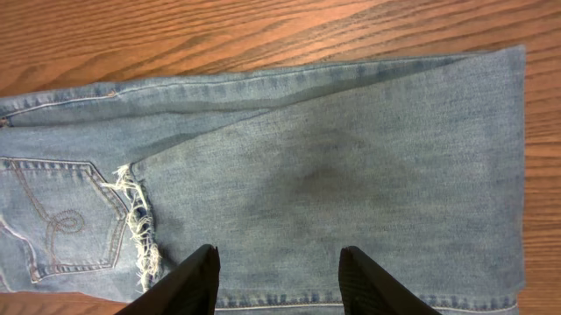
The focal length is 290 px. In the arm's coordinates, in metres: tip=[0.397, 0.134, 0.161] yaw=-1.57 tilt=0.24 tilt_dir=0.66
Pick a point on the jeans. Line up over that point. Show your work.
Jeans: at (285, 164)
Going straight down, the gripper lands at: (305, 156)
Error right in the picture ≈ -0.017 m
Error up in the picture ≈ -0.008 m
Picture right, in the arm's axes = (cos(yaw), sin(yaw)) = (cos(-1.57), sin(-1.57)) = (0.001, -1.000)
Picture up, in the arm's axes = (-sin(yaw), cos(yaw)) = (1.000, 0.001)
Move = error right · picture right + error up · picture up = -0.017 · (0.001, -1.000) + (-0.008) · (1.000, 0.001) = (-0.008, 0.017) m
Target = tip + move = (0.397, 0.134) + (-0.008, 0.017) = (0.389, 0.151) m
Distance to move = √((-0.008)² + 0.017²) = 0.019 m
Lined up before the move (within 0.02 m)? 0.019 < 0.02, so yes
